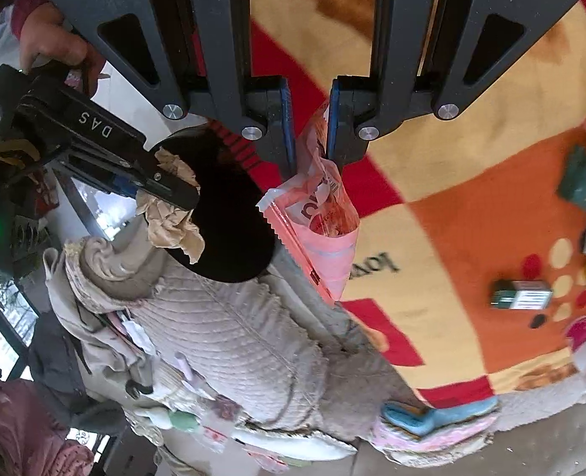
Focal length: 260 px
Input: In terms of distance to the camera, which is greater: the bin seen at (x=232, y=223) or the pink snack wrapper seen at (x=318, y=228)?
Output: The bin is further.
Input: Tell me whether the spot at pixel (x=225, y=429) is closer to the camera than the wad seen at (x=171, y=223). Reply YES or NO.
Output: NO
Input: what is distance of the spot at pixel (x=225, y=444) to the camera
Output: Approximately 84.3 cm.
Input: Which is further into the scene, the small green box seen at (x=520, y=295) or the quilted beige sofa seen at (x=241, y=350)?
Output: The quilted beige sofa is further away.
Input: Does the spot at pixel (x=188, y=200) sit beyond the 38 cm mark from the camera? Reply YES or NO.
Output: NO
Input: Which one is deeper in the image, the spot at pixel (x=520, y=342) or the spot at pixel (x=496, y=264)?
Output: Probably the spot at pixel (x=520, y=342).
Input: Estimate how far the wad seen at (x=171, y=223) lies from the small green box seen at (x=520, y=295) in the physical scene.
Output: About 30.6 cm apart.
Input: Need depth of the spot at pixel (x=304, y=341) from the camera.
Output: The camera is 104.2 cm from the spot at pixel (x=304, y=341).
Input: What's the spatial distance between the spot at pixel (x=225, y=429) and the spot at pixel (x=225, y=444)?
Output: That's roughly 7.5 cm.
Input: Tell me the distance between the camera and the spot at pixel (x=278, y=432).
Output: Maybe 103.5 cm.
